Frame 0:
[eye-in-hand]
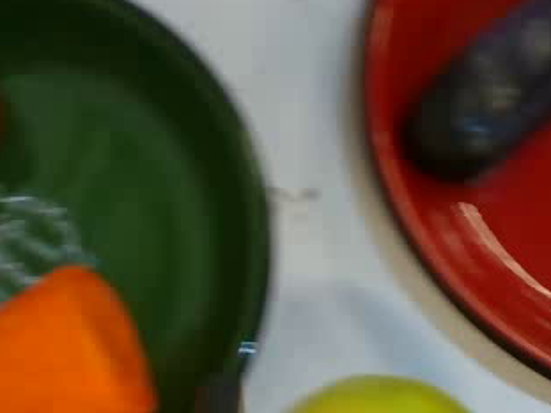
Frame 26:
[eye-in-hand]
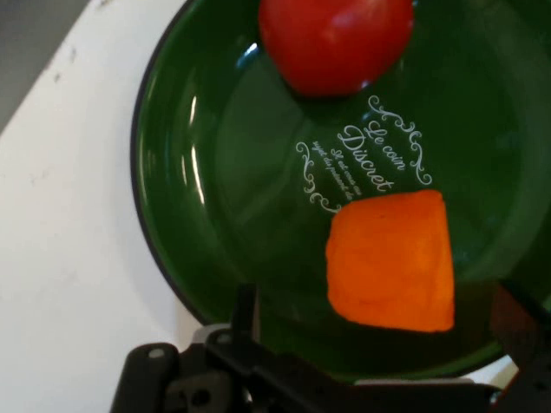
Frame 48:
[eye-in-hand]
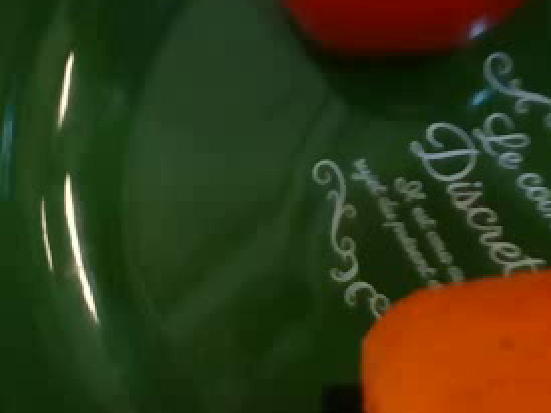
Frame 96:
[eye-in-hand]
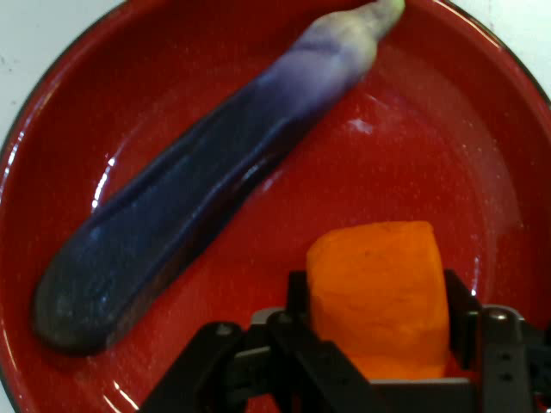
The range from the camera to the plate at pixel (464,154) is 0.238 meters.
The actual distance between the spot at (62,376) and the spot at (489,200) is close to 0.200 meters.
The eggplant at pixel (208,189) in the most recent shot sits 0.210 meters from the camera.
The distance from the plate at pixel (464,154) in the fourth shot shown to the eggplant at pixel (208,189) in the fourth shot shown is 0.118 meters.
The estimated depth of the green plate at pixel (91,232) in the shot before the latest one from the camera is 0.269 meters.
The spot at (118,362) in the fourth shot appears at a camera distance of 0.233 meters.
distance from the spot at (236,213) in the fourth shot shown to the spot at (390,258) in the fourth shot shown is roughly 0.099 meters
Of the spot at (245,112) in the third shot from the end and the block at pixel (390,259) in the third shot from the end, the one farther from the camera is the spot at (245,112) in the third shot from the end.
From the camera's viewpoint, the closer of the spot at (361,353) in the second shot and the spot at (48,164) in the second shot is the spot at (361,353) in the second shot.
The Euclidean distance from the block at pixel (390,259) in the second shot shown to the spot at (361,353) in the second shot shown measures 0.057 meters.
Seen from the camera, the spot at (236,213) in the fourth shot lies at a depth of 0.242 meters.
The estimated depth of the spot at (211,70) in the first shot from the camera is 0.402 meters.
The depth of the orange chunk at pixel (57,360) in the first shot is 0.353 meters.
